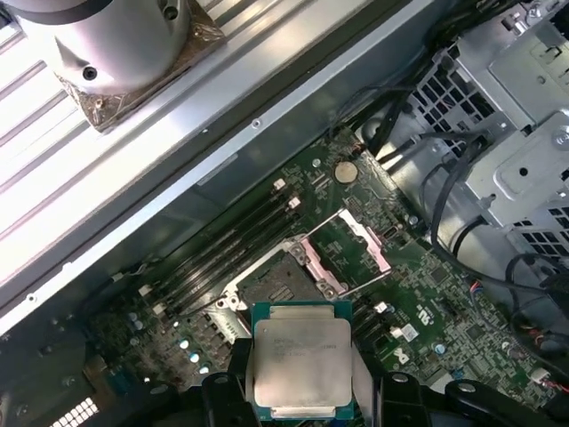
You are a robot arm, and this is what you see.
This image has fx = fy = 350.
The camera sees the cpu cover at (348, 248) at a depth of 0.31 metres.
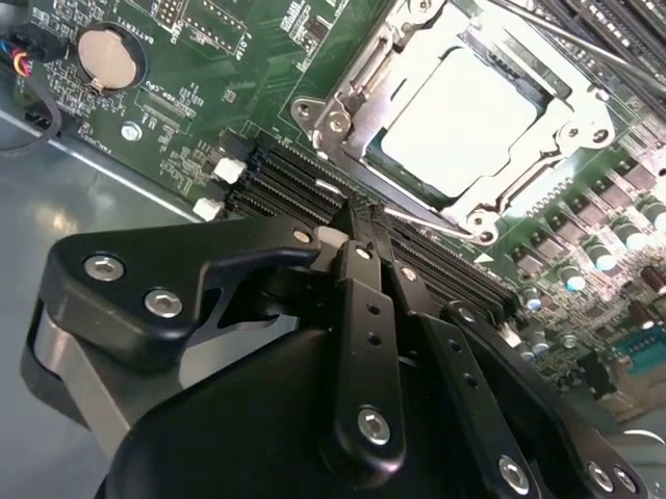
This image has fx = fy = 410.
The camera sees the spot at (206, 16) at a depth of 0.14 metres.
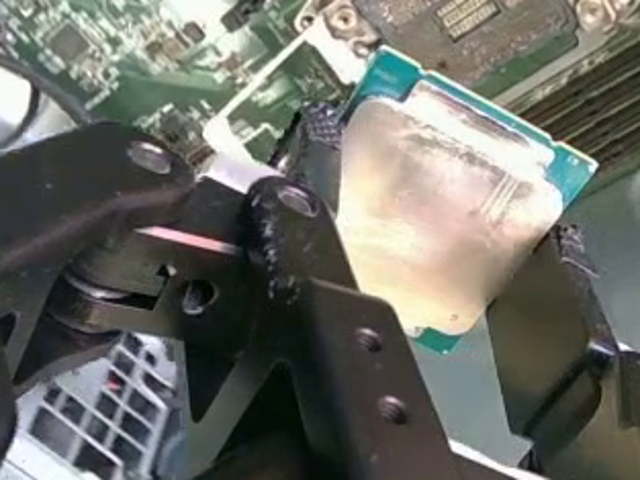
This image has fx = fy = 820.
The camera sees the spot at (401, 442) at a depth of 0.07 metres.
